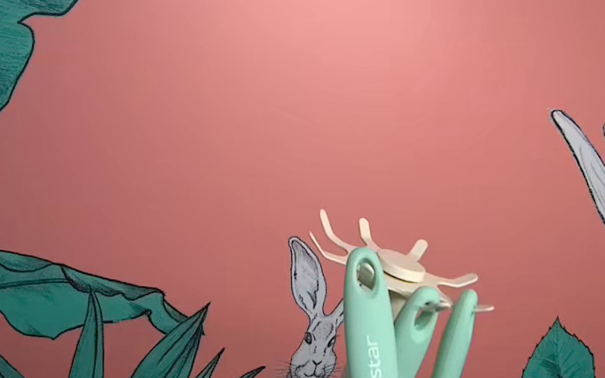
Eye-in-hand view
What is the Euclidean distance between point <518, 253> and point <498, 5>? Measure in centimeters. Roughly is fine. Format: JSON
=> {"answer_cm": 34}
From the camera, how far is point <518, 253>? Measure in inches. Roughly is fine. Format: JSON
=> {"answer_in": 28}
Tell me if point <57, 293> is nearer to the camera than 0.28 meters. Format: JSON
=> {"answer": false}
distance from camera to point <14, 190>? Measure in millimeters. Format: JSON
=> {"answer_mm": 552}
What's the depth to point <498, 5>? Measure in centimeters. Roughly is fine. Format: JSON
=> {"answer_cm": 62}
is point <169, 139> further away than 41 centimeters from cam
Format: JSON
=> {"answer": true}
